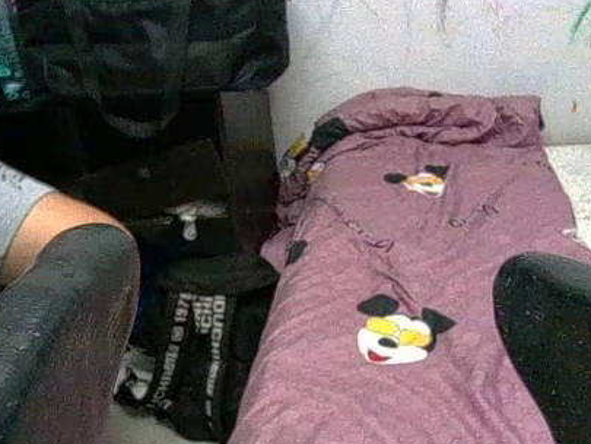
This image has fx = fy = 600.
Give me the direct distance from the blanket at (400, 361) to the spot at (466, 270).
21.2 cm
how far away is the blanket at (400, 361) from the camera in this shot
69.5 cm
farther from camera: the spot at (466, 270) than the spot at (488, 187)? True or false?
false
Depth-wise, which is further back, the spot at (486, 243) or the spot at (15, 101)?
the spot at (15, 101)
Which is further off, the spot at (304, 343) or the spot at (178, 227)?
the spot at (178, 227)
